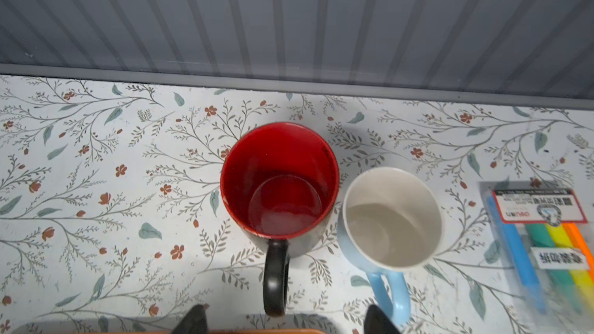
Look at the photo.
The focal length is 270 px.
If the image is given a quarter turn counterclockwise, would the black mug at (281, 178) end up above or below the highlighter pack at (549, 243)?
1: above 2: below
2

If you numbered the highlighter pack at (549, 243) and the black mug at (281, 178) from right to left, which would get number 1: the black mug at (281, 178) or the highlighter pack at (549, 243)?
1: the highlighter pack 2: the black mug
1

